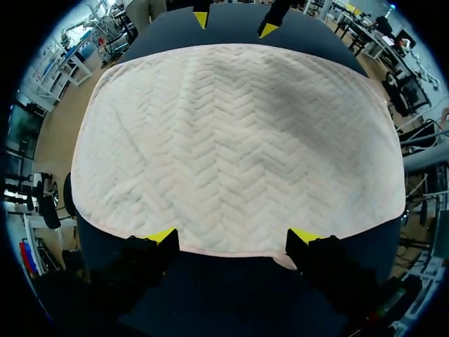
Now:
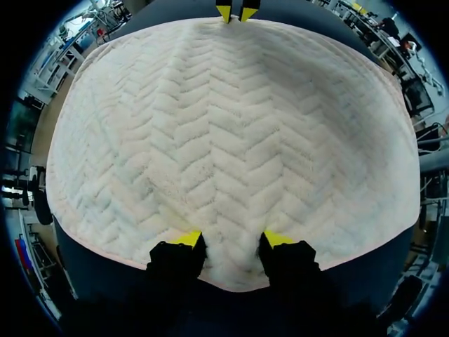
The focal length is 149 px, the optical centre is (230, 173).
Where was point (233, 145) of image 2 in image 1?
[231, 157]
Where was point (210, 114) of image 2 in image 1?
[215, 135]
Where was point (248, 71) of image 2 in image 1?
[240, 101]
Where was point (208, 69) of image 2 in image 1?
[211, 101]
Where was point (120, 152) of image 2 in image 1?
[150, 162]
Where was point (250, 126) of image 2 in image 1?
[242, 143]
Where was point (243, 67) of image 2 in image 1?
[236, 97]
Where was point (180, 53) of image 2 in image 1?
[190, 86]
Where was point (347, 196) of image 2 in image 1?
[317, 190]
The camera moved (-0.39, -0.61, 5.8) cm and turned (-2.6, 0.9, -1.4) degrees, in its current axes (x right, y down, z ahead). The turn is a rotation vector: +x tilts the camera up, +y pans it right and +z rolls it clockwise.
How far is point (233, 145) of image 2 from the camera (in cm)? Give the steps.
Match in image 1: (231, 157)
Lens distortion: small
With the camera's turn undone = (231, 157) rotated by (2.6, -0.9, 1.4) degrees = (229, 150)
Shift in y = 150 - 145 = 5 px, too small to triangulate
Depth by eye ≈ 10.6 cm
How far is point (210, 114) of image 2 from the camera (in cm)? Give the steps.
Match in image 1: (215, 135)
Lens distortion: too large to triangulate
Depth by eye ≈ 10.8 cm
